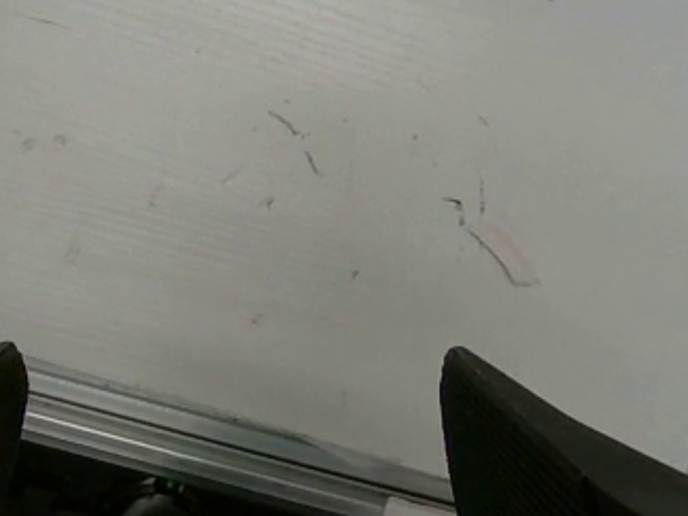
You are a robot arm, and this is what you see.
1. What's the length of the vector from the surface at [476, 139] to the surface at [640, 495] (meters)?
0.303 meters or so.
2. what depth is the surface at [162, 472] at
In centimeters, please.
It's about 40.1 centimeters away.
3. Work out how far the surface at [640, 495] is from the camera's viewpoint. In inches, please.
Looks like 3.4 inches.
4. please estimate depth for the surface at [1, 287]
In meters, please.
I'd say 0.383 meters.
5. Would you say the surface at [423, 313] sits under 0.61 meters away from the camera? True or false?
True.
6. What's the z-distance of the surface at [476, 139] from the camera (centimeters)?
It's 37.7 centimeters away.
